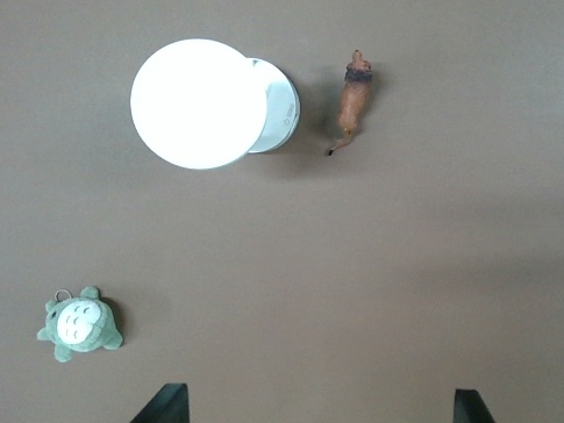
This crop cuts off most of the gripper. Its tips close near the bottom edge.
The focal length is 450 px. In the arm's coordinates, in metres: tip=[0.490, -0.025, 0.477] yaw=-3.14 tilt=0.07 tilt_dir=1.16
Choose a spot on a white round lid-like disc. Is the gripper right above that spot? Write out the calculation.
White round lid-like disc: at (198, 100)
Where the gripper would land: (352, 236)
Gap right in the picture ≈ -0.126 m
Gap up in the picture ≈ 0.152 m
Picture right, in the arm's axes = (cos(yaw), sin(yaw)) = (cos(-3.14), sin(-3.14)) = (-1.000, -0.002)
Picture up, in the arm's axes = (-sin(yaw), cos(yaw)) = (0.002, -1.000)
Move = gap right × picture right + gap up × picture up = -0.126 × (-1.000, -0.002) + 0.152 × (0.002, -1.000) = (0.126, -0.152) m
Goal = tip + move = (0.490, -0.025) + (0.126, -0.152) = (0.616, -0.177) m
Distance to move = √(0.126² + (-0.152)²) = 0.197 m
Lined up (within 0.02 m)? 0.197 ≥ 0.02, so no
